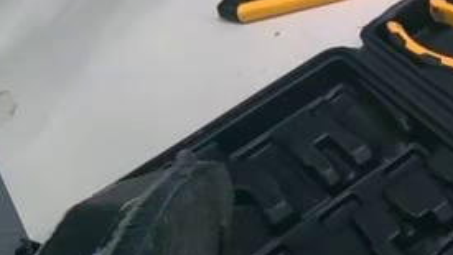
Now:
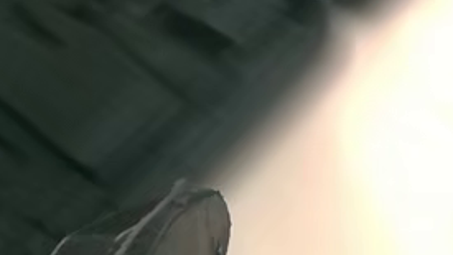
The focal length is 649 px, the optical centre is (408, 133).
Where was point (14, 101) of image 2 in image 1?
out of view
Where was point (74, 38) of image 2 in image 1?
out of view
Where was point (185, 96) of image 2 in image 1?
out of view
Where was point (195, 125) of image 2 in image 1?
out of view
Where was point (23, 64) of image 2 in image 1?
out of view
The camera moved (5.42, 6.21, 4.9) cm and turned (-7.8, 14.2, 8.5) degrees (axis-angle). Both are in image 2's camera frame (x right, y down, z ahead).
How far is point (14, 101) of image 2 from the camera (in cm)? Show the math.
Match in image 1: out of view, so can't triangulate
Depth by eye ≈ 23.0 cm
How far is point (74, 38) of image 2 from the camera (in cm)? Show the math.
Match in image 1: out of view, so can't triangulate
Depth by eye ≈ 24.2 cm
